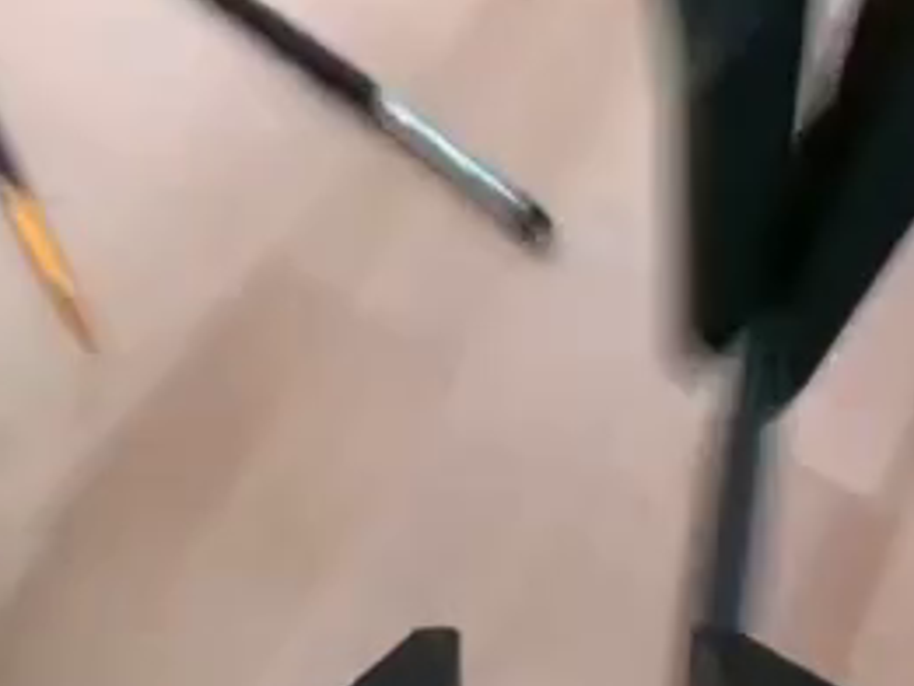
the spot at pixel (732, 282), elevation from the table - 9 centimetres.
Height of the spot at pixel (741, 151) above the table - 10 centimetres.
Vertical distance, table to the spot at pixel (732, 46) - 11 centimetres.
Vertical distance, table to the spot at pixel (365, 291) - 0 centimetres.
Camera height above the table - 19 centimetres.
